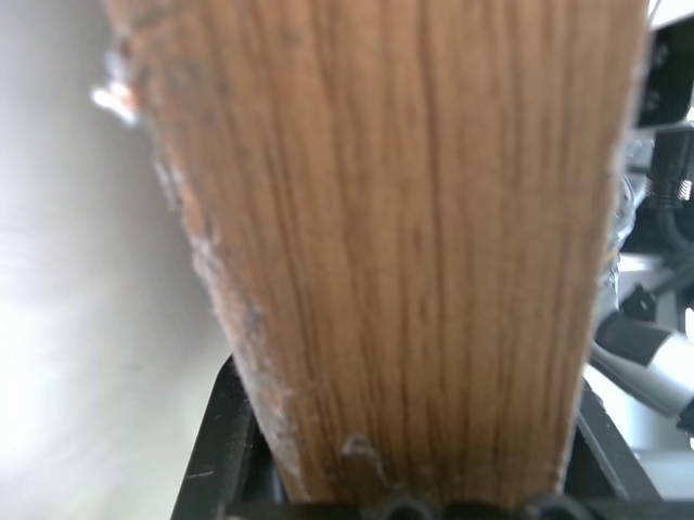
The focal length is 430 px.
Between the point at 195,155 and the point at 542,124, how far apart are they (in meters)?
0.04

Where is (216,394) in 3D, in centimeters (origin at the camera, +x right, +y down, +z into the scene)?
(-2.2, 2.2, 7.2)

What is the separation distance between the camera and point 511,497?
60 millimetres

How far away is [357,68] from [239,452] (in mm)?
53

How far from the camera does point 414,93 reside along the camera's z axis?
41 mm

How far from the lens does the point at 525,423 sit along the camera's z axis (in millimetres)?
55

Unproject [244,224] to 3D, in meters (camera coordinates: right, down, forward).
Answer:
(-0.012, -0.004, 0.048)

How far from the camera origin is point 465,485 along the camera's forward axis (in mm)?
60

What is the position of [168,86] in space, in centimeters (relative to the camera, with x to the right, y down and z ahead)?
(-1.8, -1.8, 4.2)

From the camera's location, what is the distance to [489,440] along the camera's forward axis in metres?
0.06

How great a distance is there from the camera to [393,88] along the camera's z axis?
4.1 cm

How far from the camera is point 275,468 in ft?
0.21

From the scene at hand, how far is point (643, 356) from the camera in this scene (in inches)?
11.94

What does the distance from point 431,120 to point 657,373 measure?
34.2cm

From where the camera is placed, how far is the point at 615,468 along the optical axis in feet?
0.20

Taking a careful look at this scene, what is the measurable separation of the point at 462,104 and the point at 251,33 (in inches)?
0.83
